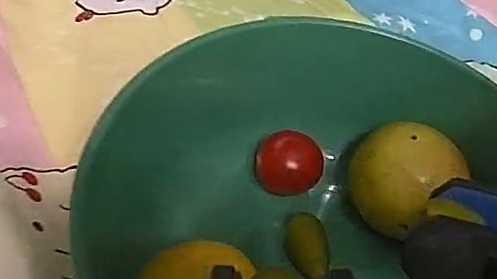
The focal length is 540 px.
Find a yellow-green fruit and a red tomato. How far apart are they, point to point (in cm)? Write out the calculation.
Yellow-green fruit: at (398, 173), depth ~ 23.7 cm
Red tomato: at (288, 162), depth ~ 25.7 cm
Gap across the image ~ 4.9 cm
Depth gap = 25.7 - 23.7 = 2.0 cm
Total distance = sqrt(gap across the image**2 + depth gap**2) = sqrt(4.9**2 + 2.0**2) = 5.3 cm
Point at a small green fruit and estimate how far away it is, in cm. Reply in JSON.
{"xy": [307, 245], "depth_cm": 23.9}
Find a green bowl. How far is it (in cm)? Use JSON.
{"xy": [147, 121], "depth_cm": 20.5}
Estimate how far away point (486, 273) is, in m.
0.105
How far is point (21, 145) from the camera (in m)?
0.247
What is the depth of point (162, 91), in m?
0.208
